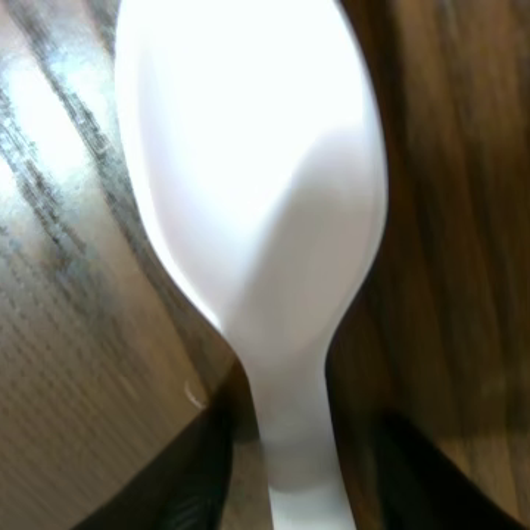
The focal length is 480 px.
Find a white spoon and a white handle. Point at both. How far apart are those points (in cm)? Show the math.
White spoon: pixel (251, 118), depth ≈ 6.0 cm
White handle: pixel (309, 502), depth ≈ 9.3 cm
Gap across the image ≈ 6.5 cm
Depth gap = 9.3 - 6.0 = 3.3 cm
Distance = sqrt(gap across the image^2 + depth gap^2) = sqrt(6.5^2 + 3.3^2) = 7.3 cm
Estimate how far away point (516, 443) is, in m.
0.099
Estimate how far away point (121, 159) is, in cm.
6.9
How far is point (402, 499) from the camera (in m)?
0.069
